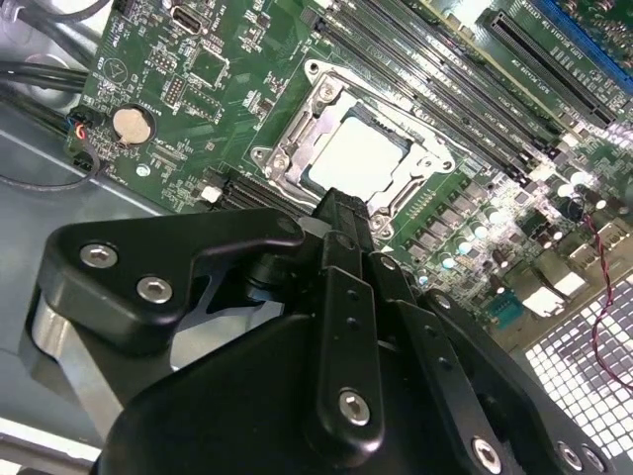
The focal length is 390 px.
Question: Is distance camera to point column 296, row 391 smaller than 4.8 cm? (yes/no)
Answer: No.

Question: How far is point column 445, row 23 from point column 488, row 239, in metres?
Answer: 0.137 m.

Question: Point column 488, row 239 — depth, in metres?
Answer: 0.259 m.

